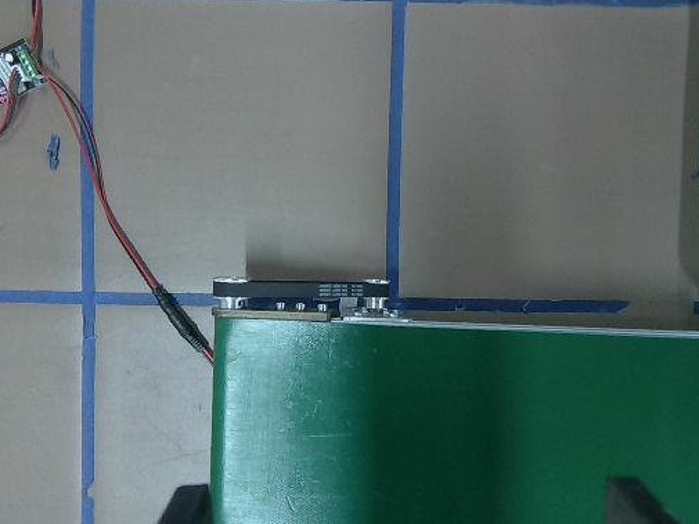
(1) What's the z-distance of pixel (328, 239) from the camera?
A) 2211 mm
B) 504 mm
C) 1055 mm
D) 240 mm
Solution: B
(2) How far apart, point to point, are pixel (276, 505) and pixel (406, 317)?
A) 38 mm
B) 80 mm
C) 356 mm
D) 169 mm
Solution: D
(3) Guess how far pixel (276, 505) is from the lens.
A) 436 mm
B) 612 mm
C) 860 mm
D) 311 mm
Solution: A
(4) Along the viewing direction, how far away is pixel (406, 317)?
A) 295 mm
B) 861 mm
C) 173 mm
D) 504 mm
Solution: D
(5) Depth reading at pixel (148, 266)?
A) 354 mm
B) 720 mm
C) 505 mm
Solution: C
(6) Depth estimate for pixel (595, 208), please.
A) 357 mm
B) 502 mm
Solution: B
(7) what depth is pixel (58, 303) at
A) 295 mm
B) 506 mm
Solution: B
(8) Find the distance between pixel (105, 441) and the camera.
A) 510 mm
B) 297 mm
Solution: A
